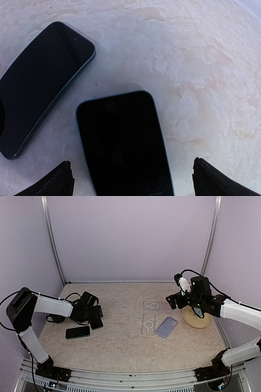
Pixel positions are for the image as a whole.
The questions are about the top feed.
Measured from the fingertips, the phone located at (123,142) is 1.1 inches away.
